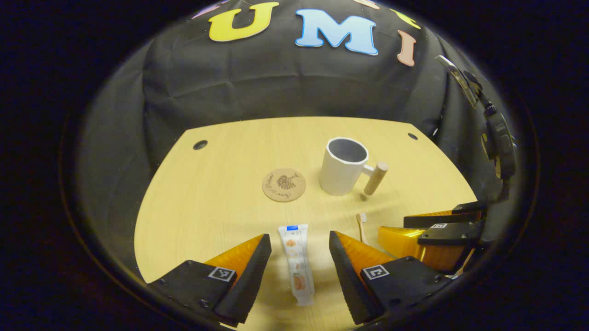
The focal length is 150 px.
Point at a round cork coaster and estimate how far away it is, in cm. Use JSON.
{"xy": [284, 185], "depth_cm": 29.0}
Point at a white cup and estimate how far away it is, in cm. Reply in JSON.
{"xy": [343, 168], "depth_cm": 21.9}
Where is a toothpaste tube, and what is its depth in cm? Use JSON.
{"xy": [297, 264], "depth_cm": 16.9}
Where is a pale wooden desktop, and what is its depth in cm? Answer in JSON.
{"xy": [207, 207], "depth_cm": 24.8}
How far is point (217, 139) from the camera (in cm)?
43.7
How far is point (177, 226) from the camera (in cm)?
20.1
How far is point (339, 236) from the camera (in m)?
0.130
